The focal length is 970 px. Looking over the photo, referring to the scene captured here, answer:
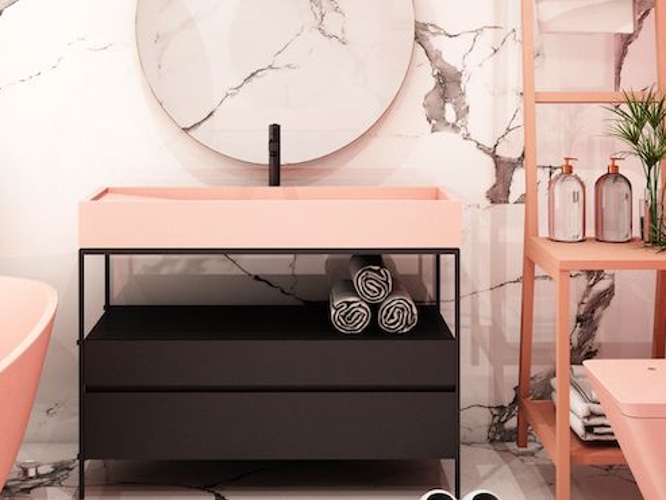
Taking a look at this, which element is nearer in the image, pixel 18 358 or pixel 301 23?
pixel 18 358

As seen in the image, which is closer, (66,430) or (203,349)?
(203,349)

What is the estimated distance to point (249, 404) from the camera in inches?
102

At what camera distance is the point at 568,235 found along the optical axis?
2.74 meters

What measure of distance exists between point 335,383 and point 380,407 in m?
0.14

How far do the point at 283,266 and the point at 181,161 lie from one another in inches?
18.1

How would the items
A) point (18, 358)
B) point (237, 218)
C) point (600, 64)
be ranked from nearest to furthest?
point (18, 358) < point (237, 218) < point (600, 64)

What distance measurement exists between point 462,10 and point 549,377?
119 cm

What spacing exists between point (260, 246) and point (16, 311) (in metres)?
0.69

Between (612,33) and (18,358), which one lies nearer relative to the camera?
(18,358)

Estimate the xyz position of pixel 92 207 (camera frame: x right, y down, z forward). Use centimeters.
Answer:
(-63, -11, 252)

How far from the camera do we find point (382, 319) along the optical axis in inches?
105

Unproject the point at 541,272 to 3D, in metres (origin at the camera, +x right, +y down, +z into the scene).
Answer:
(0.65, 0.07, 3.06)

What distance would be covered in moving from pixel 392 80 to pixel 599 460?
1249 millimetres

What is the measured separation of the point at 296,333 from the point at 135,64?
1.00 meters

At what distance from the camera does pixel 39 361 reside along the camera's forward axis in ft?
7.17

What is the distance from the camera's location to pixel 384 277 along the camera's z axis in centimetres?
271

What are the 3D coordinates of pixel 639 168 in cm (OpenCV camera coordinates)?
(96, -26, 306)

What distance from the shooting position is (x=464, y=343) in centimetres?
311

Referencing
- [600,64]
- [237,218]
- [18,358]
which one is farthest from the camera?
[600,64]

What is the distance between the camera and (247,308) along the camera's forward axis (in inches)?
117

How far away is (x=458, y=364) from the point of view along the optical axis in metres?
2.61

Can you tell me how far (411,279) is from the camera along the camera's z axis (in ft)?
10.0
